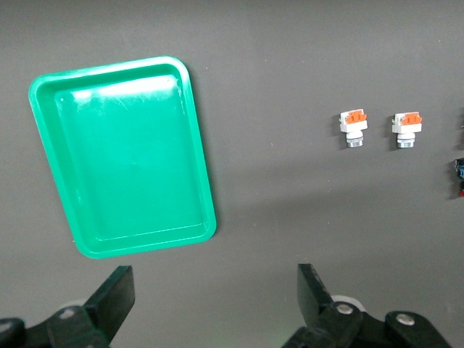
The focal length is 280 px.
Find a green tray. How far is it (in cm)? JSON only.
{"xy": [118, 123], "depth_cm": 49.9}
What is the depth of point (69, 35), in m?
0.462
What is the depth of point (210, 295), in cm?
59.2
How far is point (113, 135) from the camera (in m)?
0.503
